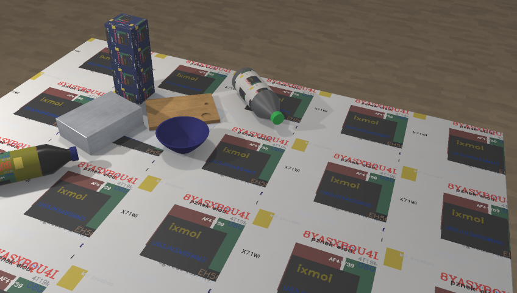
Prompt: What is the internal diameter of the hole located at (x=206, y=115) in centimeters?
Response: 2.4 centimetres

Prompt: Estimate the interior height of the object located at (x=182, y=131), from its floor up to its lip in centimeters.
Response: 3.7 centimetres

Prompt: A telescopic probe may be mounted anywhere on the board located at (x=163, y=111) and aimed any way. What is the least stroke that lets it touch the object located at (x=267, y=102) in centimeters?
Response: 6.0 centimetres

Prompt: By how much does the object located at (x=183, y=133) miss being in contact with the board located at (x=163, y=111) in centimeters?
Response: 3.1 centimetres

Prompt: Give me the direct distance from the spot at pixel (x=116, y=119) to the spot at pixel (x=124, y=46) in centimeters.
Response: 17.8 centimetres

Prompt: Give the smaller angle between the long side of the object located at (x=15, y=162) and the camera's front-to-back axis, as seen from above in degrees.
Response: 64 degrees

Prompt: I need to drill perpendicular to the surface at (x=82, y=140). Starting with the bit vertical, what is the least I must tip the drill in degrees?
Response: 89 degrees

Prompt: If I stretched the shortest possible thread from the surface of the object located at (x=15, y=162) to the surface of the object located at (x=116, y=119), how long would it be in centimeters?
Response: 2.5 centimetres

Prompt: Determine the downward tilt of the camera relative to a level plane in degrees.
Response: 39 degrees

